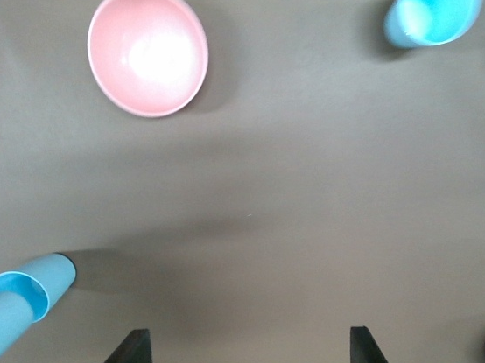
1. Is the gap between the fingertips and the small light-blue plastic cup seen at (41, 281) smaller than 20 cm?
nope
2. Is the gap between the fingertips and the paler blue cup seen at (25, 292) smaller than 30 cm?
nope
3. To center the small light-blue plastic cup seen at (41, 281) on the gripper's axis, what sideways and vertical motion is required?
28.1 cm to the left / 6.2 cm down
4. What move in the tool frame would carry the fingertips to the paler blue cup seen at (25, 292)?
31.9 cm to the left / 8.5 cm down / 28.0 cm forward
